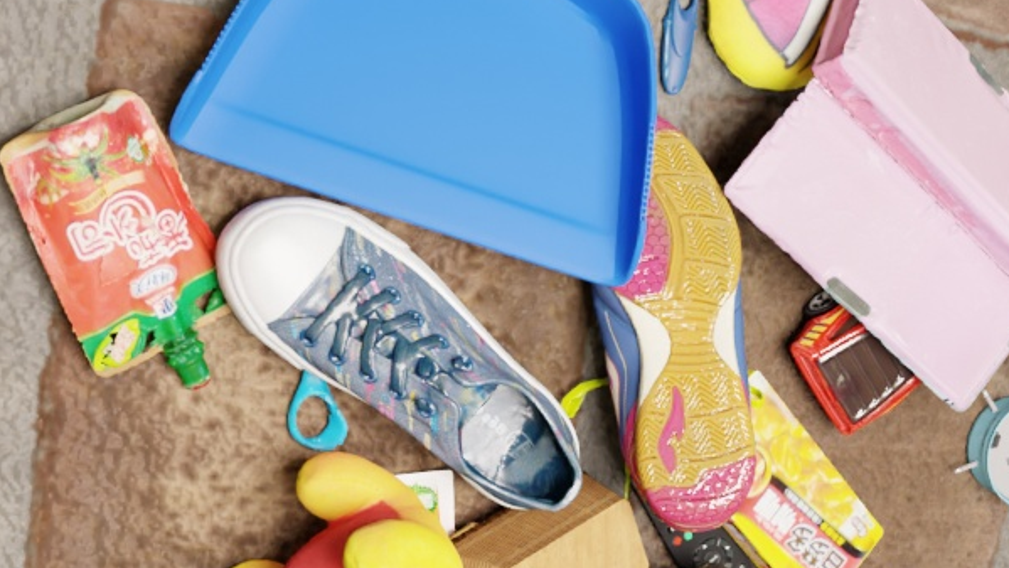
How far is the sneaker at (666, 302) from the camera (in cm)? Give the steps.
Edge pixels: (661, 121), (692, 532)
Real size across the line of sight ≈ 23.4 cm
Size in pixels = √((692 - 661)² + (532 - 121)²) = 412 px
Focal length ≈ 1550 px
Depth = focal length × real size / size in pixels = 1550 × 23.4 / 412 = 88.0 cm
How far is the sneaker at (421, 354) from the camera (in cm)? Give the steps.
Edge pixels: (227, 222), (580, 488)
Real size across the line of sight ≈ 23.1 cm
Size in pixels = √((580 - 227)² + (488 - 222)²) = 442 px
Depth = focal length × real size / size in pixels = 1550 × 23.1 / 442 = 81.0 cm
